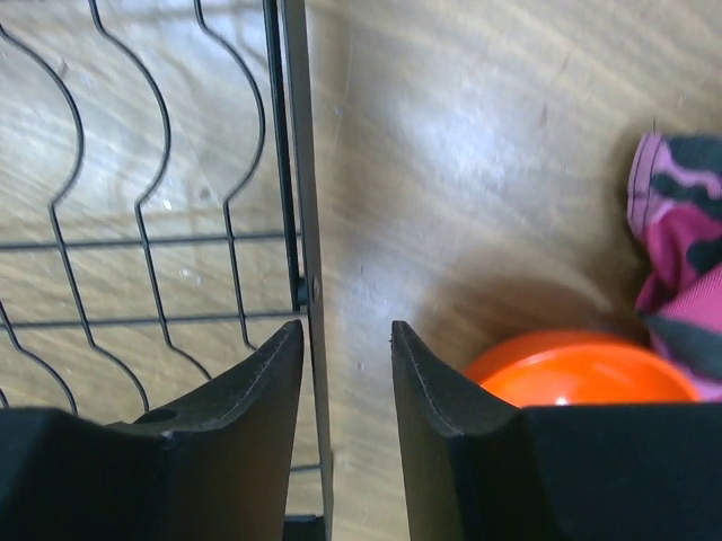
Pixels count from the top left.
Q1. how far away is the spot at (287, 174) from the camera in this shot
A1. 7.6 inches

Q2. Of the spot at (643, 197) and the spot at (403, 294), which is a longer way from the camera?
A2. the spot at (403, 294)

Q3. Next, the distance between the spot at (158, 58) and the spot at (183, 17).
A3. 0.7 inches

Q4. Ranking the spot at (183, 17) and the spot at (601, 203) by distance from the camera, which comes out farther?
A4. the spot at (601, 203)

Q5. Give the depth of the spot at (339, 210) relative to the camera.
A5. 7.8 inches

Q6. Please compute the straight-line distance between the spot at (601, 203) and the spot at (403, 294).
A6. 3.9 inches

